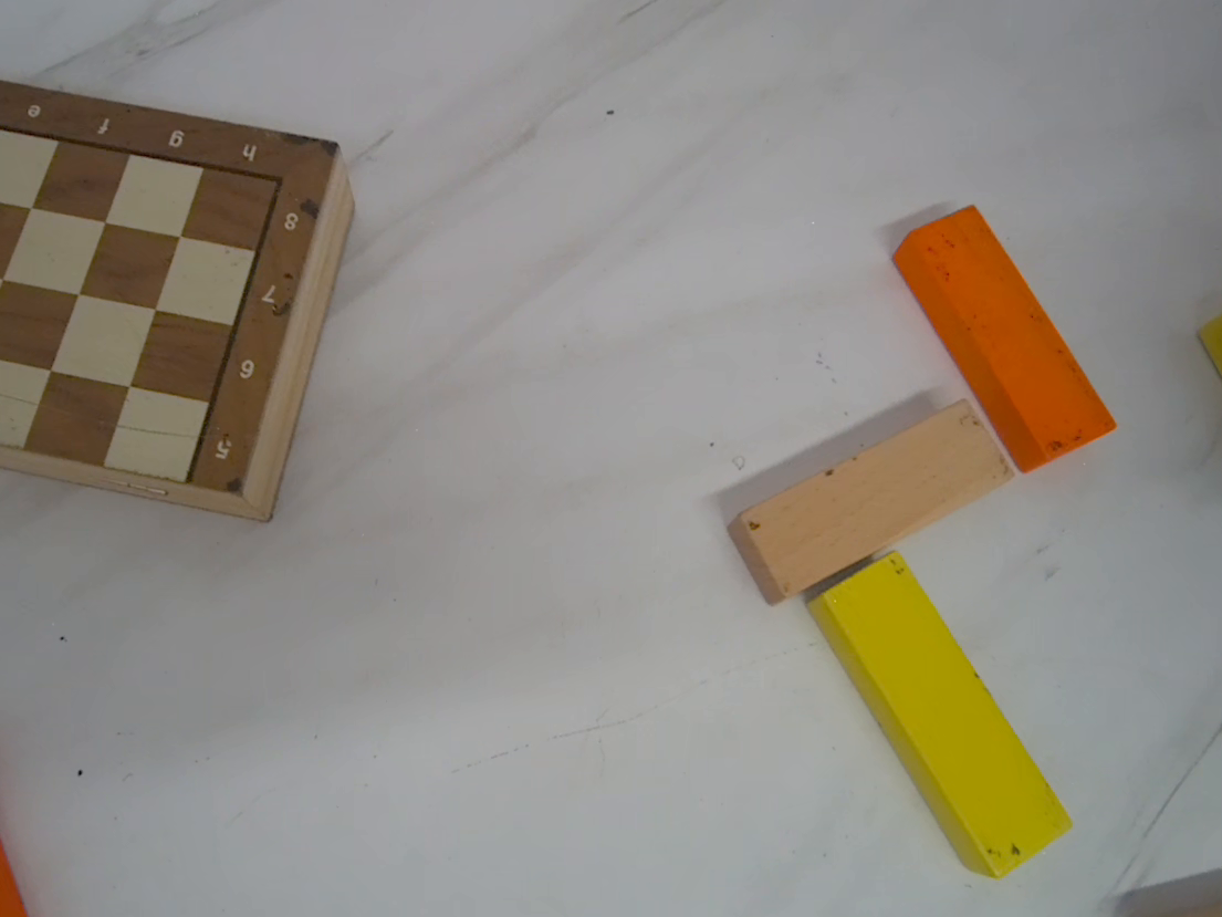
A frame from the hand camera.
camera depth of the yellow plank at x=999, y=810 (cm): 21.7
the yellow plank at x=999, y=810 grip opening (cm): 3.2
